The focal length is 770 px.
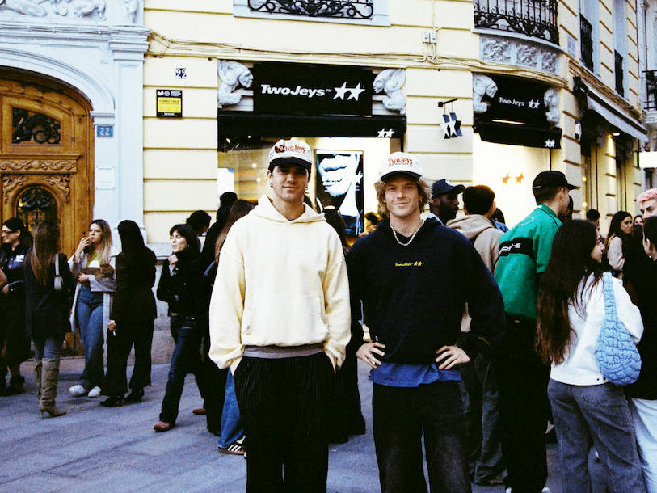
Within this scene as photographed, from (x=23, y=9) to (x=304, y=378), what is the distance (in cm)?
814

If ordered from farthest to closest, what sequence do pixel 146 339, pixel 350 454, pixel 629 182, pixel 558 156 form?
pixel 629 182
pixel 558 156
pixel 146 339
pixel 350 454

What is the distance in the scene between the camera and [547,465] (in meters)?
5.46

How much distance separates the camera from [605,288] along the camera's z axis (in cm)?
392

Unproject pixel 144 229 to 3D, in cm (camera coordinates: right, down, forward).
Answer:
(-243, -24, 1032)

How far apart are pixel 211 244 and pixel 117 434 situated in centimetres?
176

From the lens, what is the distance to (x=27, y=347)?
8.47m

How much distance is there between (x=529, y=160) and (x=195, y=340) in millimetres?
8477

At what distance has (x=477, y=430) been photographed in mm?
5577

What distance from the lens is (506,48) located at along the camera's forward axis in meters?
12.2

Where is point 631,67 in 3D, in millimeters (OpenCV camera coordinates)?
(7744, -4568, 19061)

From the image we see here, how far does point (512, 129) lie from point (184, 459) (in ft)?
28.0

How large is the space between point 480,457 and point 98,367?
14.6 ft

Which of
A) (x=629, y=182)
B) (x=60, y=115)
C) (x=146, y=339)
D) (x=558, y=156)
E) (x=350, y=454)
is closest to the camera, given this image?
(x=350, y=454)

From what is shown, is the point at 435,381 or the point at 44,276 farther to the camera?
the point at 44,276

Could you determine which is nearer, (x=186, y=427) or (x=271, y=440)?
(x=271, y=440)

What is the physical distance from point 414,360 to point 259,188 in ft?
25.9

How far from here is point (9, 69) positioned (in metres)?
10.00

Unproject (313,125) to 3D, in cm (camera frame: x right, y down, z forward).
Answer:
(-21, -177, 1117)

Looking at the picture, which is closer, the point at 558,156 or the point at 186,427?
the point at 186,427

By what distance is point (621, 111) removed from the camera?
17375 mm

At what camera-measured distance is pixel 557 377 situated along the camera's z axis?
4.06m

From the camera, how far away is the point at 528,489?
4488 mm
